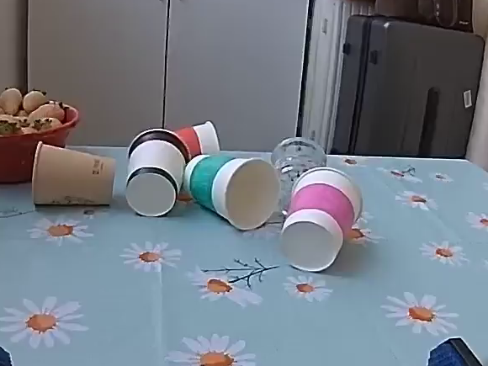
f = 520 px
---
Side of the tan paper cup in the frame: left.
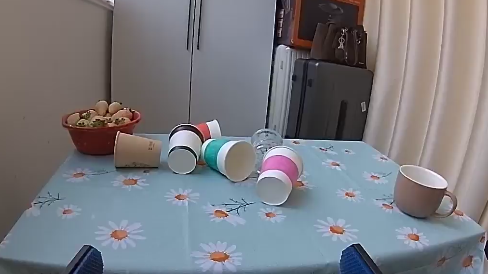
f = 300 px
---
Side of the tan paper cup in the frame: left.
